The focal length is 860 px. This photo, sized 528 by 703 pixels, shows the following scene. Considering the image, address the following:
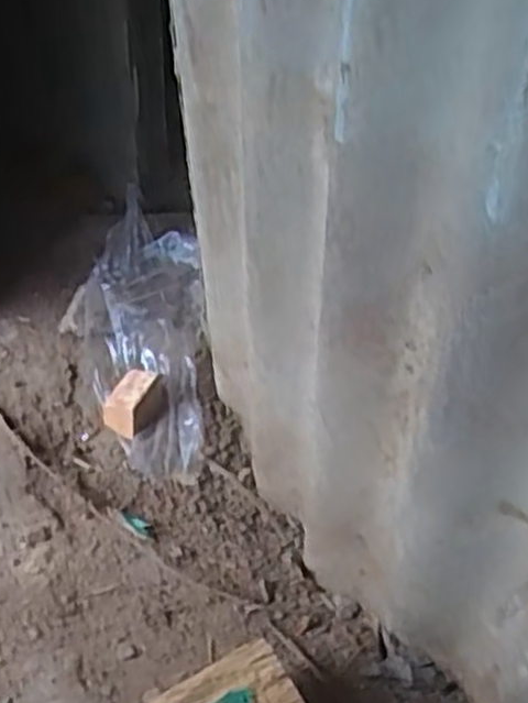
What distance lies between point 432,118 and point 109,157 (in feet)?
1.652

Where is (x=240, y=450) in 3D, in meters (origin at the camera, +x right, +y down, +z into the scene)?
(-0.018, 0.075, 0.658)

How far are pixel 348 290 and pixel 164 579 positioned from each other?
11.51 inches

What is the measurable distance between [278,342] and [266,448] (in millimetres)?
127

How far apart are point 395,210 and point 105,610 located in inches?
13.93

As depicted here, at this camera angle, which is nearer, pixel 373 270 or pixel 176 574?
pixel 373 270

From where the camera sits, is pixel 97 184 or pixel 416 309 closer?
pixel 416 309

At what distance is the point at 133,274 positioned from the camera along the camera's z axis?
2.381 feet

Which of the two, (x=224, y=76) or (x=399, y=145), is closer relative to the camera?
(x=399, y=145)

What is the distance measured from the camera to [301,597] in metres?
0.586

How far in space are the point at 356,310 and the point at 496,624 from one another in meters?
0.194

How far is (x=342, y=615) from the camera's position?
0.581 m

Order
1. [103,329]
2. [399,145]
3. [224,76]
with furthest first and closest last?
[103,329] → [224,76] → [399,145]

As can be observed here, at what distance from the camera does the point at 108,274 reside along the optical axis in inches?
27.95

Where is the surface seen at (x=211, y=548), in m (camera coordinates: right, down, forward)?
(-0.037, 0.138, 0.609)

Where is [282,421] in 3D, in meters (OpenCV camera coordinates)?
(0.012, 0.045, 0.558)

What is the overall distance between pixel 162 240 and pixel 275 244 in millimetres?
292

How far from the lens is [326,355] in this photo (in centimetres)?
43.0

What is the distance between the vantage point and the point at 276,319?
1.618 feet

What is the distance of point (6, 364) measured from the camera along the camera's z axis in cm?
68.7

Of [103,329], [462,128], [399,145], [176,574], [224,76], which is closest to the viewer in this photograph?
[462,128]

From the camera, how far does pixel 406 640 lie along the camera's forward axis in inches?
20.61

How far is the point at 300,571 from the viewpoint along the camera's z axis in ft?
1.960
